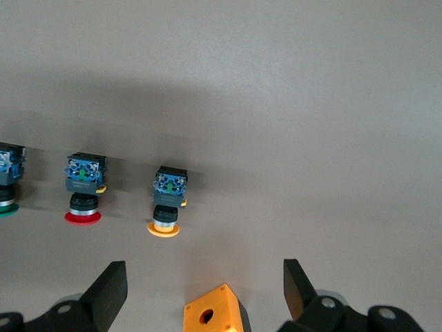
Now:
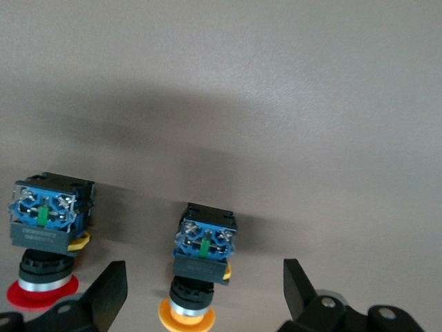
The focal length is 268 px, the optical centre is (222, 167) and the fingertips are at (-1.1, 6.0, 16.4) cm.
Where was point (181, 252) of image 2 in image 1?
[157, 191]
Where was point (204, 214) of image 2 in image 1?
[169, 170]
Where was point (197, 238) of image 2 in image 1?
[165, 183]
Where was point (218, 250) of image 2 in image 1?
[177, 189]
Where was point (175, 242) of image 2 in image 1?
[153, 185]
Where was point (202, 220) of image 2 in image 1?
[167, 173]
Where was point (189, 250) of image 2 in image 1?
[161, 190]
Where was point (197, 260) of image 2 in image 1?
[166, 195]
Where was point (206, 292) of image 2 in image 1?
[172, 212]
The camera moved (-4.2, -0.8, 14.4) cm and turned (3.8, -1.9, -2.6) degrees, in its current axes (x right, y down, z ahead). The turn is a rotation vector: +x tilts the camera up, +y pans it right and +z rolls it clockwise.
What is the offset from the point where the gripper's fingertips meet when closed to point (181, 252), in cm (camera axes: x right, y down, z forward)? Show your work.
Match in image 1: (157, 191)
Lens distortion: small
Without the rotation = (157, 191) rotated by (-3.8, 1.9, 2.6) degrees = (164, 206)
Parallax in y = 206 - 252 = -46 px
Pixels from centre = 206 - 167 = 39 px
Depth = (focal length * move down - pixels from centre * move ahead) / parallax = (268 * (-0.8) - 39 * 14.4) / (-46) = (-214.4 - 561.6) / (-46) = -776 / (-46) = 16.9 cm
Right of the camera = (x - centre x) * depth / focal length = (181 - 222) * 16.9 / 268 = -2.6 cm
Down from the camera = (y - centre y) * depth / focal length = (252 - 167) * 16.9 / 268 = 5.4 cm
From the fingertips = (right, down, depth) - fingertips = (-2.6, 5.4, 16.9) - (-1.1, 6.0, 16.4) = (-1.5, -0.6, 0.5) cm
Between the fingers? maybe
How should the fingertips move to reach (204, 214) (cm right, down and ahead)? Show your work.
Match in image 1: (169, 170)
Lens distortion: small
Without the rotation = (169, 170) rotated by (-3.8, 1.9, 2.6) degrees = (178, 186)
Parallax in y = 186 - 214 = -28 px
Pixels from centre = 186 - 167 = 19 px
Depth = (focal length * move down - pixels from centre * move ahead) / parallax = (268 * (-0.8) - 19 * 14.4) / (-28) = (-214.4 - 273.6) / (-28) = -488 / (-28) = 17.4 cm
Right of the camera = (x - centre x) * depth / focal length = (204 - 222) * 17.4 / 268 = -1.2 cm
Down from the camera = (y - centre y) * depth / focal length = (214 - 167) * 17.4 / 268 = 3.1 cm
From the fingertips = (right, down, depth) - fingertips = (-1.2, 3.1, 17.4) - (-1.1, 6.0, 16.4) = (-0.1, -2.9, 1.0) cm
Between the fingers? no
